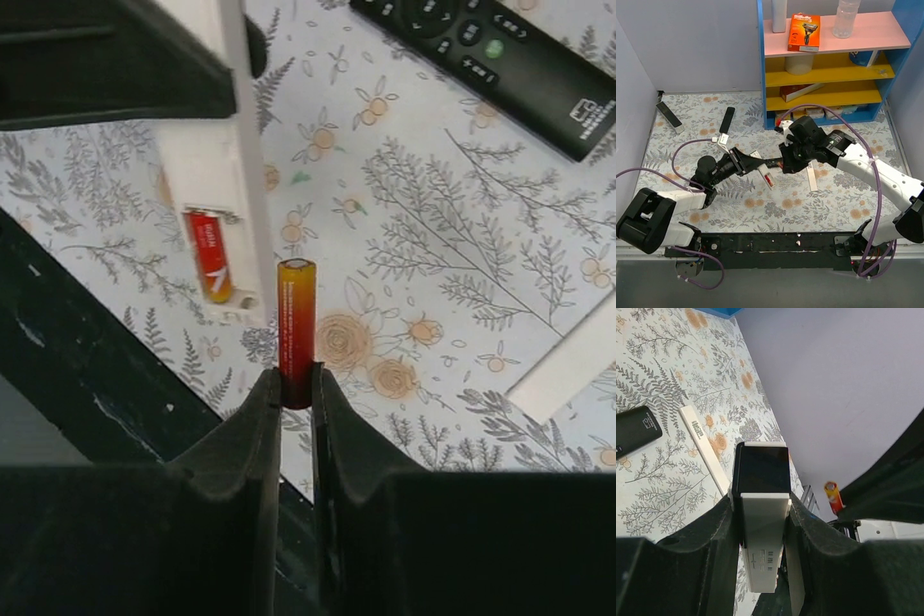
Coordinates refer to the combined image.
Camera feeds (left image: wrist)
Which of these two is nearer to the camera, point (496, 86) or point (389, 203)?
point (496, 86)

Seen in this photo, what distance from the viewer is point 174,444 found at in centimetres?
39.2

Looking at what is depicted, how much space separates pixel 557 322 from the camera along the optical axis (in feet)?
0.966

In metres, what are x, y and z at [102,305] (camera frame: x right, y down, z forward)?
(-0.156, -0.001, 0.378)

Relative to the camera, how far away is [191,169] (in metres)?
0.167

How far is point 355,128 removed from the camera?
0.298 m

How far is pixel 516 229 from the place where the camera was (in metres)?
0.288

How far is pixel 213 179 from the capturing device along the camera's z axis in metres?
0.168

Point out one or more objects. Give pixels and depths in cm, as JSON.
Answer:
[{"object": "black remote", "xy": [496, 58], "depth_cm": 25.8}]

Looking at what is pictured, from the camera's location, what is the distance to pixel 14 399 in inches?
16.68

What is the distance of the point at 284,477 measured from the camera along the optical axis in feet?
1.236

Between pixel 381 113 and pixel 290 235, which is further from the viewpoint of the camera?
pixel 290 235

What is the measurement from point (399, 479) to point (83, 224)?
375 millimetres

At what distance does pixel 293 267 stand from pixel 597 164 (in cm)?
22.1

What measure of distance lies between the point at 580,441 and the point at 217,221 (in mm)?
263

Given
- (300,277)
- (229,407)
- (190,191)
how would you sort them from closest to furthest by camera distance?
(300,277), (190,191), (229,407)

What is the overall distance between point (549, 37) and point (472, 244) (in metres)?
0.110

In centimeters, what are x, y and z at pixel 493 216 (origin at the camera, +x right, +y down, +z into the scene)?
(10.6, -5.3, 29.0)
